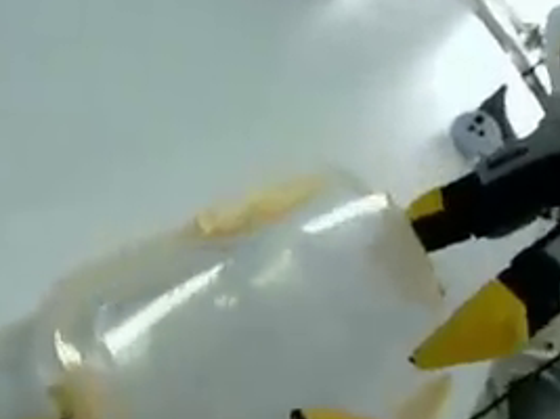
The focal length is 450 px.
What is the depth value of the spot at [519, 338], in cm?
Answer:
Around 15.7 cm.
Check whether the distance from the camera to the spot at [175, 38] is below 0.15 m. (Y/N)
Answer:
N.
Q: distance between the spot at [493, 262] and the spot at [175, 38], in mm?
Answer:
Around 412 mm.
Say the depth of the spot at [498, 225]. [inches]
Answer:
It's roughly 8.6 in from the lens.
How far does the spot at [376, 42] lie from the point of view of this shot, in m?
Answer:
Somewhere near 0.551 m.
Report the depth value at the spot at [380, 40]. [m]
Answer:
The depth is 0.565 m.
